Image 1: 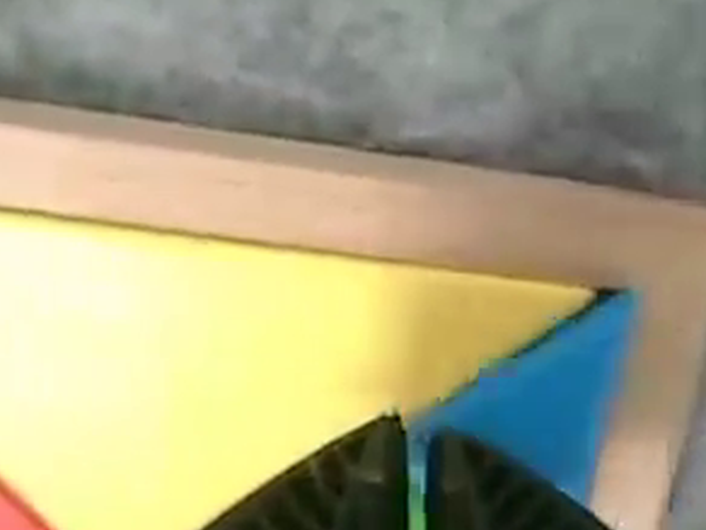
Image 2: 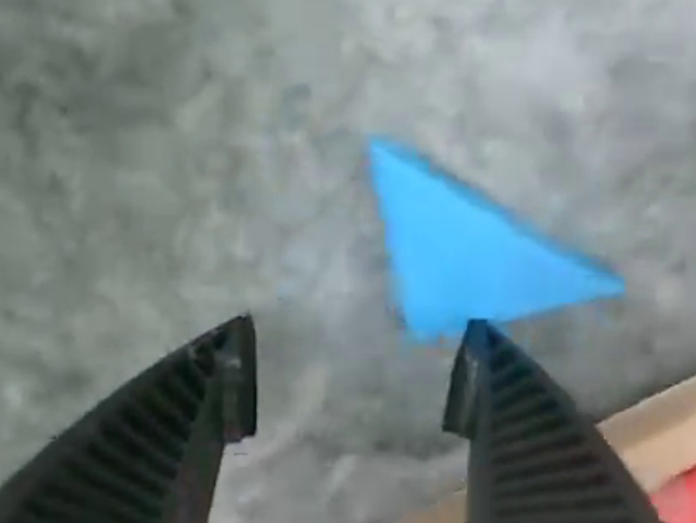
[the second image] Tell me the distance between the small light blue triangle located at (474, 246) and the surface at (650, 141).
Between the small light blue triangle located at (474, 246) and the surface at (650, 141), the distance is 3.4 centimetres.

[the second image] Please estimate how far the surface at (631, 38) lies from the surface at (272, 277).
The actual distance between the surface at (631, 38) and the surface at (272, 277) is close to 6.9 centimetres.

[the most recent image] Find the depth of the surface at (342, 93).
Seen from the camera, the surface at (342, 93) lies at a depth of 11.9 centimetres.

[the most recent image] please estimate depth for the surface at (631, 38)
The estimated depth of the surface at (631, 38) from the camera is 12.2 centimetres.

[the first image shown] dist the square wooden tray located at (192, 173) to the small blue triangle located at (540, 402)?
From the square wooden tray located at (192, 173) to the small blue triangle located at (540, 402) it is 4.7 centimetres.

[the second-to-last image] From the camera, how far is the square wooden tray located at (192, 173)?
The depth of the square wooden tray located at (192, 173) is 12.2 centimetres.

